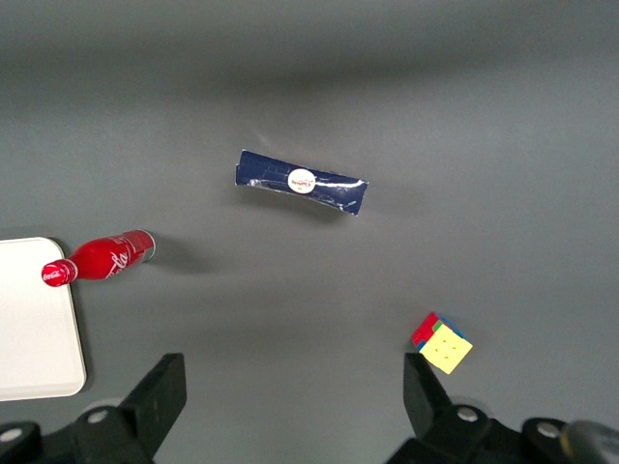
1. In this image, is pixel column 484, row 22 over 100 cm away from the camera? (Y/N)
N
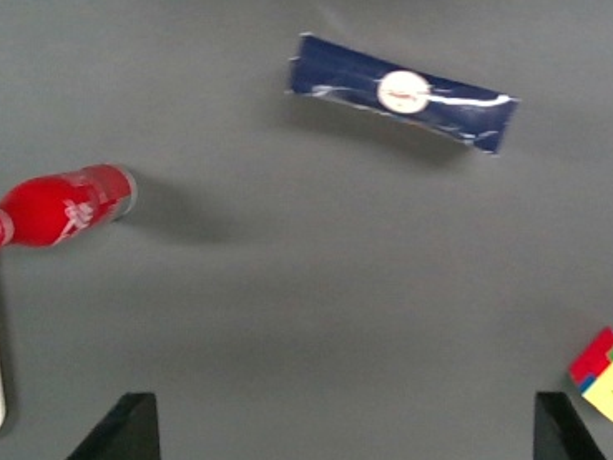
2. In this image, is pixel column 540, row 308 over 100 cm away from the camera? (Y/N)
N
